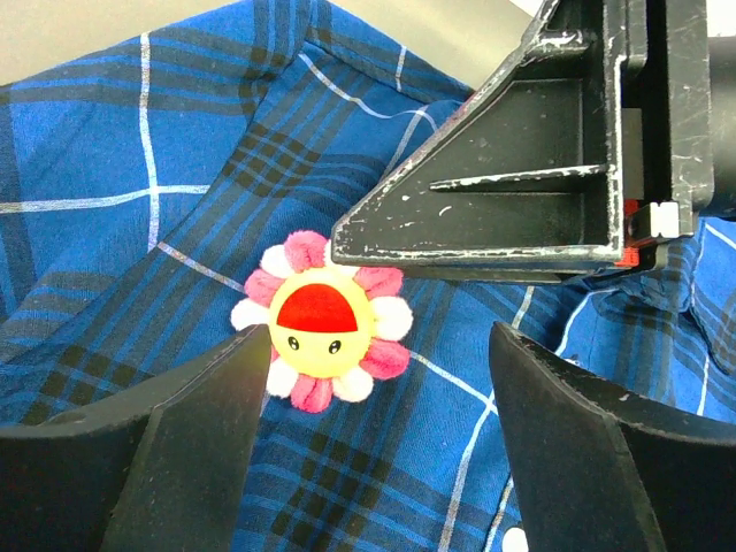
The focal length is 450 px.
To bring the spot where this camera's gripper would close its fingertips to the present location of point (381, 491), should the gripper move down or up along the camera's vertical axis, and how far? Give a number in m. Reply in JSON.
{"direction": "down", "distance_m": 0.062}

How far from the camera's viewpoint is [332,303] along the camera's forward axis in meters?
0.170

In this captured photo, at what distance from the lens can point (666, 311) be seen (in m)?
0.243

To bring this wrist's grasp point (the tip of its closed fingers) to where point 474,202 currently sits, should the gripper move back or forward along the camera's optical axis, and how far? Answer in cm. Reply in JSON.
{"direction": "back", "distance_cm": 2.0}

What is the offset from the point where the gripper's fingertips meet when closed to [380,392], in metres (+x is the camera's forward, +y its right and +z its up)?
(0.037, 0.002, -0.029)

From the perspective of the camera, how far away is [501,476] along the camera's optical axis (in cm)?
18.8

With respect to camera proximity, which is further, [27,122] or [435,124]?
[435,124]

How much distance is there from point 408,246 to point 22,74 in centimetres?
18.5

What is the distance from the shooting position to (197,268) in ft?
0.572

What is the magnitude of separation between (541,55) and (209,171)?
0.430 ft

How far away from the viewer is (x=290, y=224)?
0.192 m

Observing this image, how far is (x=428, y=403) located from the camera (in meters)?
0.189

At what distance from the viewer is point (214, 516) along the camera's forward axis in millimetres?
101

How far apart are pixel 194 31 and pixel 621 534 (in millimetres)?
211

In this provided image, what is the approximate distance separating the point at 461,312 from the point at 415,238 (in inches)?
3.53

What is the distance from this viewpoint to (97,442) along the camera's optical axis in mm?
60

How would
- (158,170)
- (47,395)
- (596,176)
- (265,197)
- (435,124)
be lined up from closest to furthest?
(596,176) → (47,395) → (158,170) → (265,197) → (435,124)

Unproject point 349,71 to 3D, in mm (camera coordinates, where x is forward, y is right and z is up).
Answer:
(240, -13, 110)

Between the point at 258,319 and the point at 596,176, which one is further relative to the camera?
the point at 258,319

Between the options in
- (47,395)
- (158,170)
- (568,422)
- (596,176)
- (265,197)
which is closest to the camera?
(568,422)

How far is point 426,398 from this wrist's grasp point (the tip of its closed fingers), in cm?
5.6

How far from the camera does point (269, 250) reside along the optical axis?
181mm

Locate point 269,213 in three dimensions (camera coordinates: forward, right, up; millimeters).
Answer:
(191, -44, 27)

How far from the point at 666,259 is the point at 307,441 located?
0.439 feet

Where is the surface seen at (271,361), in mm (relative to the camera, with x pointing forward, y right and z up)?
(167, -38, -32)

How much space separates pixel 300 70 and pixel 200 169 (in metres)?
0.080
